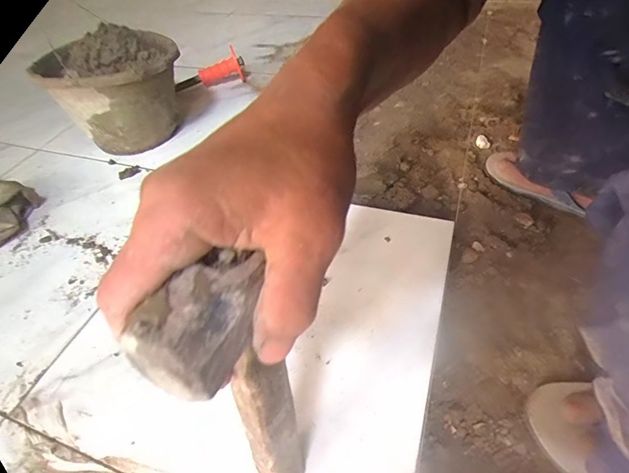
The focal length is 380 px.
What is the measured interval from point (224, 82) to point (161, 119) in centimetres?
26.9

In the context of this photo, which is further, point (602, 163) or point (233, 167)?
point (602, 163)

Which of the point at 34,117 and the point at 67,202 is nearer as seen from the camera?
the point at 67,202

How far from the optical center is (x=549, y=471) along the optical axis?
34.1 centimetres

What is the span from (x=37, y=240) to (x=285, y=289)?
1.982 feet

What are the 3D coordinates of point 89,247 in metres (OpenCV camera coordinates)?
(-0.328, 0.016, 0.549)

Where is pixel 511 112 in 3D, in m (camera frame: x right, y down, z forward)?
(0.396, -0.249, 0.754)

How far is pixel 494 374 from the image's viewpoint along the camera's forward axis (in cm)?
39.6

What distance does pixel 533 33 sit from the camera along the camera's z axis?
3.241 ft

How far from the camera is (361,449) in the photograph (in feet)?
1.095

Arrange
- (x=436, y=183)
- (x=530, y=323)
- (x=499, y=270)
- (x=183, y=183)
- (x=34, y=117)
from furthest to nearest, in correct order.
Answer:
(x=34, y=117) > (x=436, y=183) > (x=499, y=270) > (x=530, y=323) > (x=183, y=183)

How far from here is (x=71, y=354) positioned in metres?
0.429

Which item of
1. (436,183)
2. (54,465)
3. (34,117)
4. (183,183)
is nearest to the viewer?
(183,183)

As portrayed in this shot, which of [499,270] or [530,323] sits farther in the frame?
[499,270]

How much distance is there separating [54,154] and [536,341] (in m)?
0.880

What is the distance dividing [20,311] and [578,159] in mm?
732

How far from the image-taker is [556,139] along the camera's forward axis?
18.91 inches

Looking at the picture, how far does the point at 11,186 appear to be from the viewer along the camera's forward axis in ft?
1.994

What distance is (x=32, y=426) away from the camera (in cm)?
37.9

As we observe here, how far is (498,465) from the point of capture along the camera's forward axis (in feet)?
1.139

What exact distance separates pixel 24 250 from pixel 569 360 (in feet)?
2.392

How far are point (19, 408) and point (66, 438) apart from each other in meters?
0.075

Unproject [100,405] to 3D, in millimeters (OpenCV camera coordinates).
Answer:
(-220, 173, 386)
